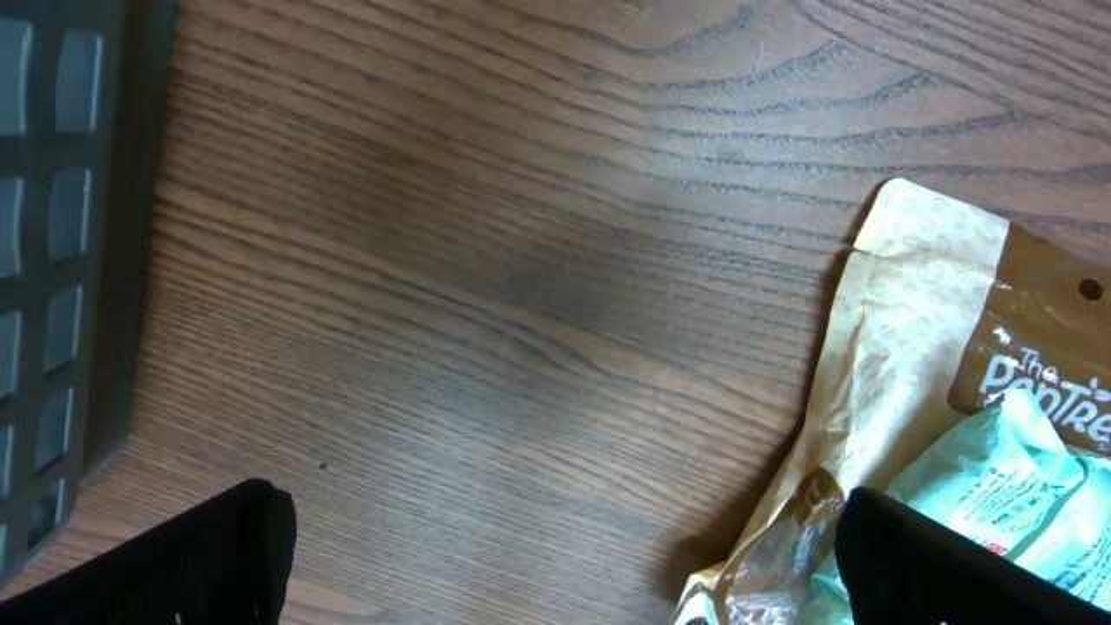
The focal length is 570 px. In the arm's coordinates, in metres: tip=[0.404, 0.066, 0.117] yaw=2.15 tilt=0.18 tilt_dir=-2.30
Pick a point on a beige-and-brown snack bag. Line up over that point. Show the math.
Beige-and-brown snack bag: pixel (969, 318)
Going straight down, the gripper lands at: (570, 312)
Gap right in the picture ≈ 0.134 m
Gap up in the picture ≈ 0.007 m
Picture right, in the arm's axes = (cos(yaw), sin(yaw)) = (cos(2.15), sin(2.15)) = (-0.547, 0.837)
Picture up, in the arm's axes = (-sin(yaw), cos(yaw)) = (-0.837, -0.547)
Move = gap right × picture right + gap up × picture up = 0.134 × (-0.547, 0.837) + 0.007 × (-0.837, -0.547) = (-0.079, 0.108) m
Goal = tip + move = (0.404, 0.066) + (-0.079, 0.108) = (0.325, 0.174) m
Length of the move = √((-0.079)² + 0.108²) = 0.134 m
Already lined up (within 0.02 m)? 0.134 ≥ 0.02, so no
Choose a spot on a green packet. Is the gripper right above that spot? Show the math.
Green packet: pixel (1016, 492)
Going straight down, the gripper lands at: (570, 312)
Gap right in the picture ≈ 0.128 m
Gap up in the picture ≈ -0.032 m
Picture right, in the arm's axes = (cos(yaw), sin(yaw)) = (cos(2.15), sin(2.15)) = (-0.547, 0.837)
Picture up, in the arm's axes = (-sin(yaw), cos(yaw)) = (-0.837, -0.547)
Move = gap right × picture right + gap up × picture up = 0.128 × (-0.547, 0.837) + (-0.032) × (-0.837, -0.547) = (-0.043, 0.125) m
Goal = tip + move = (0.404, 0.066) + (-0.043, 0.125) = (0.361, 0.191) m
Length of the move = √((-0.043)² + 0.125²) = 0.132 m
Lined up (within 0.02 m)? 0.132 ≥ 0.02, so no
